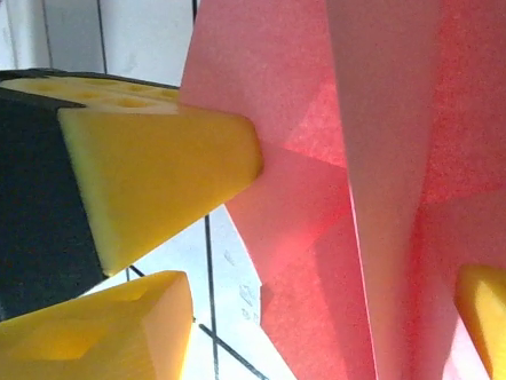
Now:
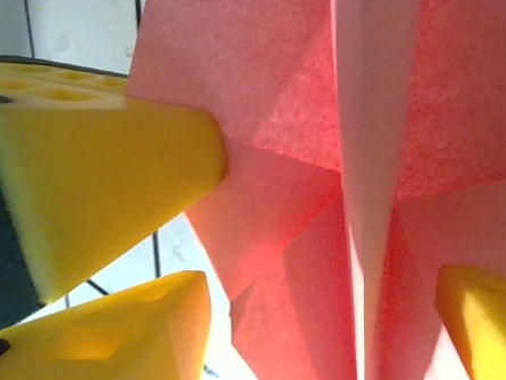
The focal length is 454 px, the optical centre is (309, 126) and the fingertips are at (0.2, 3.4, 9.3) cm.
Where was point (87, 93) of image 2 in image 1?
[147, 101]
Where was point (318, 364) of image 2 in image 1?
[347, 353]
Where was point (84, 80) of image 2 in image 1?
[145, 91]
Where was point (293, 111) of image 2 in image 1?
[323, 118]
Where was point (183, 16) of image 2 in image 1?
[226, 35]
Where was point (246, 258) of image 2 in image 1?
[278, 249]
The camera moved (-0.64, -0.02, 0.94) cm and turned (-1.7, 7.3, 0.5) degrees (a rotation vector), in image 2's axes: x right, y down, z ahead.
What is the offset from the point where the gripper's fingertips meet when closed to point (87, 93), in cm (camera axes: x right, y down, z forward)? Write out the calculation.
In image 1: (147, 101)
Lens distortion: small
Without the rotation = (147, 101) rotated by (1.7, -7.3, -0.5) degrees = (78, 87)
Shift in x = 78 - 87 = -9 px, too small to triangulate
Depth by eye ≈ 9.0 cm
Right of the camera = (x - centre x) · depth / focal length = (87 - 309) · 9.0 / 454 = -4.4 cm
Down from the camera = (y - centre y) · depth / focal length = (93 - 126) · 9.0 / 454 = -0.7 cm
From the fingertips = (right, down, depth) - fingertips = (-4.4, -0.7, 9.0) - (0.2, 3.4, 9.3) = (-4.6, -4.1, -0.3) cm
Between the fingers? no
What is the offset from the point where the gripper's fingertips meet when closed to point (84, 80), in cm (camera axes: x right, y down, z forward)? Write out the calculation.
In image 1: (145, 91)
Lens distortion: small
Without the rotation = (145, 91) rotated by (1.7, -7.3, -0.5) degrees = (75, 77)
Shift in x = 75 - 84 = -9 px, too small to triangulate
Depth by eye ≈ 10.5 cm
Right of the camera = (x - centre x) · depth / focal length = (84 - 309) · 10.5 / 454 = -5.2 cm
Down from the camera = (y - centre y) · depth / focal length = (80 - 126) · 10.5 / 454 = -1.1 cm
From the fingertips = (right, down, depth) - fingertips = (-5.2, -1.1, 10.5) - (0.2, 3.4, 9.3) = (-5.4, -4.5, 1.2) cm
Between the fingers? no
